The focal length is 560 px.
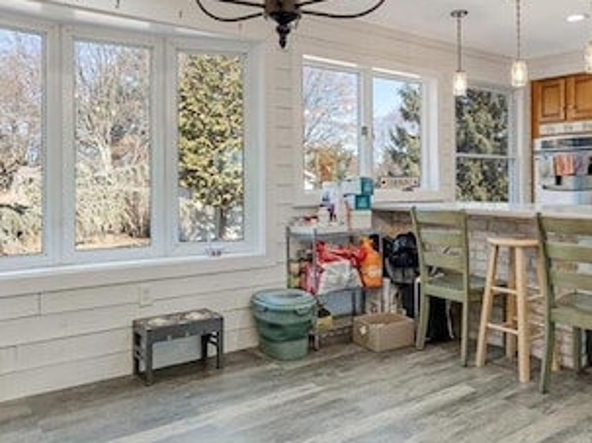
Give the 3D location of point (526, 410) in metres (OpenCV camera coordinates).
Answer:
(1.14, 0.92, 2.67)

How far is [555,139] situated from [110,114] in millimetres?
4175

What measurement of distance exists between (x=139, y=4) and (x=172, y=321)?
189 cm

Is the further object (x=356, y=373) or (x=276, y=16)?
(x=356, y=373)

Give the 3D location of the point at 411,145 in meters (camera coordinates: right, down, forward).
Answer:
(1.06, -0.69, 4.91)

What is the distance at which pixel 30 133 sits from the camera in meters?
3.36

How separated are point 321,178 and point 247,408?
1.93 m

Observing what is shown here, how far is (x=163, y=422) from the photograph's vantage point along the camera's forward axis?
2.77 meters

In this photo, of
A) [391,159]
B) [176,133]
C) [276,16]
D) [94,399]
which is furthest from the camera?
[391,159]

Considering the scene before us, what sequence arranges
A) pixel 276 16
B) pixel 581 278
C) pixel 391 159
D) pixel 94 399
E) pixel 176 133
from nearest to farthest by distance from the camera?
1. pixel 276 16
2. pixel 581 278
3. pixel 94 399
4. pixel 176 133
5. pixel 391 159

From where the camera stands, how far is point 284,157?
395 centimetres

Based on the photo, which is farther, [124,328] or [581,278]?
[124,328]

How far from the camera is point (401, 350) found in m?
3.73

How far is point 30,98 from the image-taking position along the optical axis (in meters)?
3.36

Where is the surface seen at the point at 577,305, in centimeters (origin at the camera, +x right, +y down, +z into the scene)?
(151, 45, 286)

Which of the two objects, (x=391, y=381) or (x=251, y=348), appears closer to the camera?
(x=391, y=381)

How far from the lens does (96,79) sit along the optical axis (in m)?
3.53

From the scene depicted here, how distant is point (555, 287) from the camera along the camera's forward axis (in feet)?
9.71

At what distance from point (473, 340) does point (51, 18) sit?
132 inches

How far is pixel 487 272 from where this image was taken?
3.43m

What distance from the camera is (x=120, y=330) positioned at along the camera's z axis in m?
3.45

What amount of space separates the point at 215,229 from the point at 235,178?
38 centimetres

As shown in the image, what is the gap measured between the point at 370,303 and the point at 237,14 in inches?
90.8
